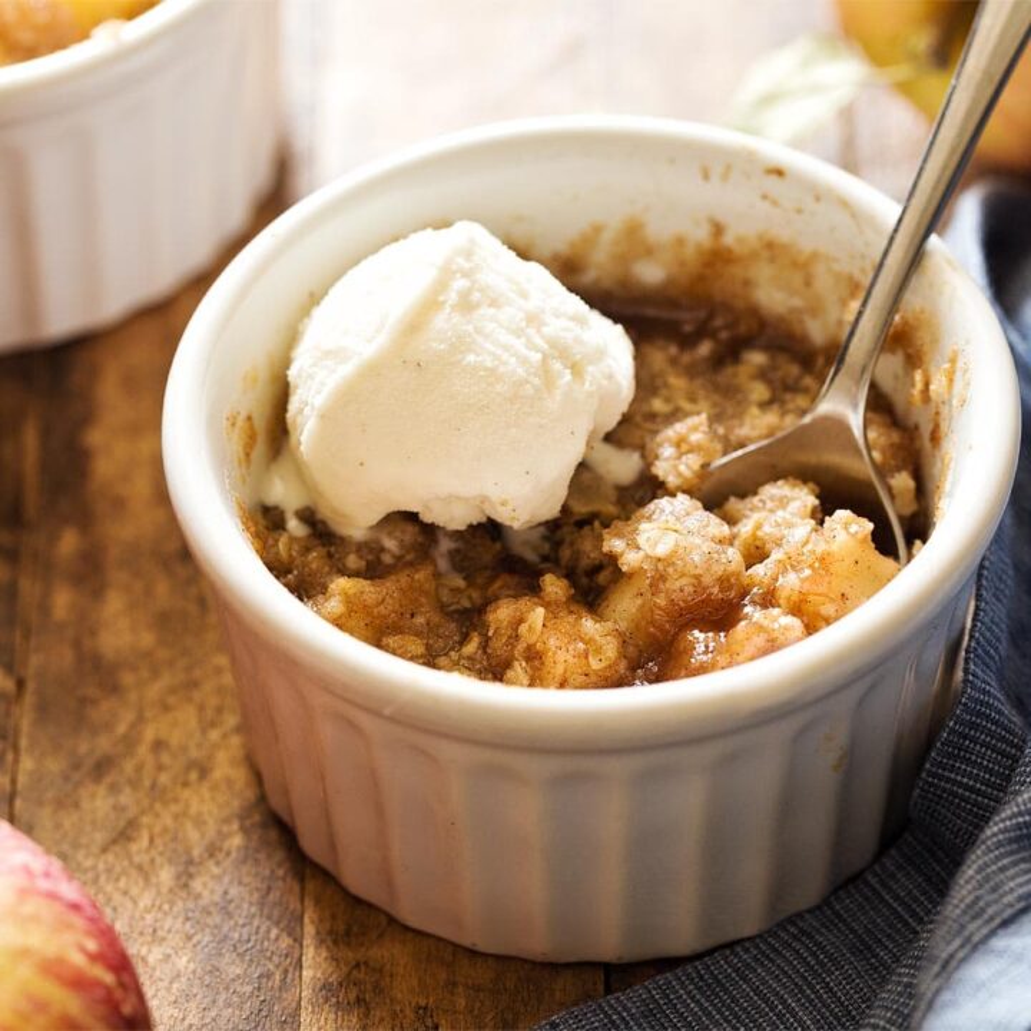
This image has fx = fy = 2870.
Prompt: Quick one: depth of the green leaf?
Response: 17.2 inches

Prompt: Quick one: depth of the spoon bowl located at (819,466)?
Response: 14.2 inches

Prompt: Quick one: depth of the scoop of vanilla ice cream?
Response: 13.5 inches

